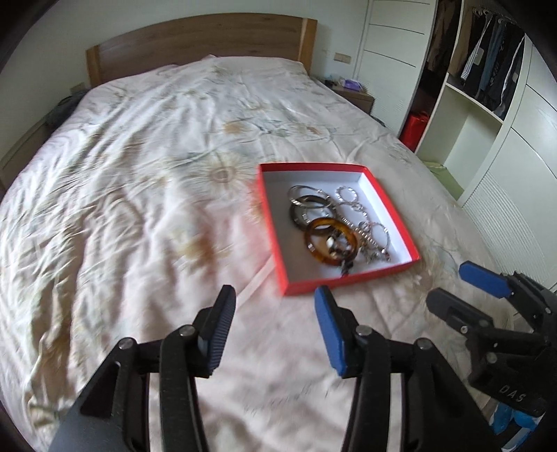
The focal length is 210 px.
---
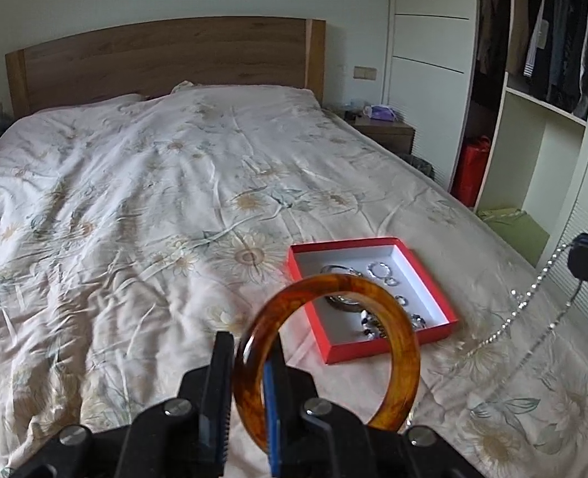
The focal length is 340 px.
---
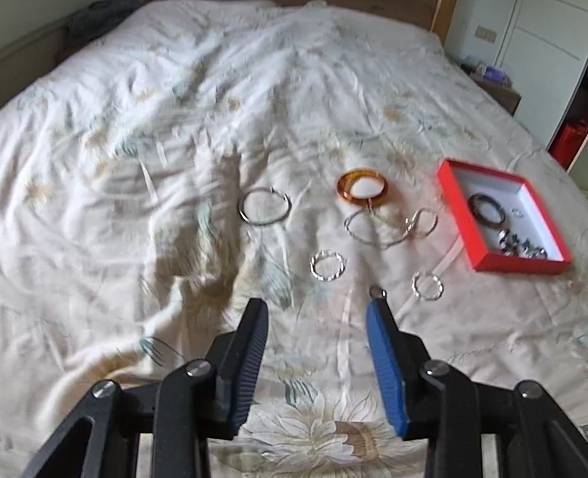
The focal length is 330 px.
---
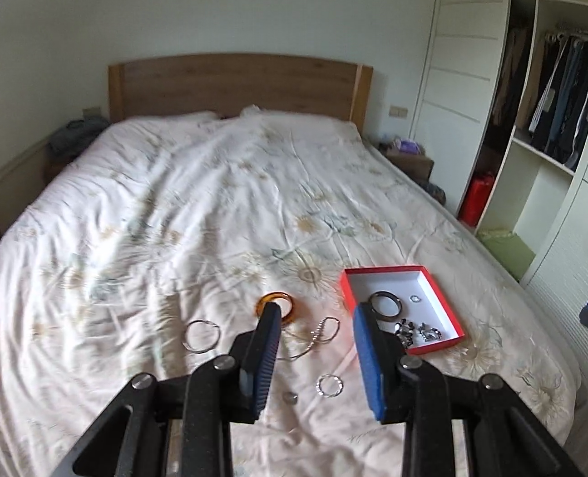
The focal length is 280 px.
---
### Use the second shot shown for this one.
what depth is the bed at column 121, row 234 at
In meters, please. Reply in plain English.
It's about 0.575 metres away.

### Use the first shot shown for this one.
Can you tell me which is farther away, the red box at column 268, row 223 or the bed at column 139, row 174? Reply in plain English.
The bed is further.

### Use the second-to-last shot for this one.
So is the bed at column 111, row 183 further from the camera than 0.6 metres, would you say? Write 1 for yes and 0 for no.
0

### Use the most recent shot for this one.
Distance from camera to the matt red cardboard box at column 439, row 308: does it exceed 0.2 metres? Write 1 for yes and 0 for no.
1

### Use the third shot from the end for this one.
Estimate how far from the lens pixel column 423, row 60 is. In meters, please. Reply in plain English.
About 1.706 metres from the camera.

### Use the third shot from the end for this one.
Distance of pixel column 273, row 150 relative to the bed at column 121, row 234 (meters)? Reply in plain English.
I get 0.612 metres.

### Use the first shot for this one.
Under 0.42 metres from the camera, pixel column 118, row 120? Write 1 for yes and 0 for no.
0

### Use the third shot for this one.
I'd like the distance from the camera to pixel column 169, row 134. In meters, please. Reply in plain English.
Depth: 0.504 metres.

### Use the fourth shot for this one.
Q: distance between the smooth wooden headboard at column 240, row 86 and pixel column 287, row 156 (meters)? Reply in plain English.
Around 0.824 metres, point to point.

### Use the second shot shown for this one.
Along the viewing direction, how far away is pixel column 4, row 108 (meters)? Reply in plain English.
I'd estimate 1.357 metres.

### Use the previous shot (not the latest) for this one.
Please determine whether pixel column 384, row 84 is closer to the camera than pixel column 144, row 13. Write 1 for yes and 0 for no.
1

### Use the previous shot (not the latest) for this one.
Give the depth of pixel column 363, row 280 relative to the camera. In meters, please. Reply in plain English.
About 0.369 metres.

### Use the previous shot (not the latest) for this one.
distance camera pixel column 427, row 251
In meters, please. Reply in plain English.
It's about 0.412 metres away.

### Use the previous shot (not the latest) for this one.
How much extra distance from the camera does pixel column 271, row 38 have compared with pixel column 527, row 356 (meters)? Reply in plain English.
Around 0.686 metres, I think.

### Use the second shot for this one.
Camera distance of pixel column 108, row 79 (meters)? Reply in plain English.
Around 1.521 metres.

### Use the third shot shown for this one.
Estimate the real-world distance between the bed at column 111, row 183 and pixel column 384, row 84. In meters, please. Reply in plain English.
That's roughly 0.758 metres.

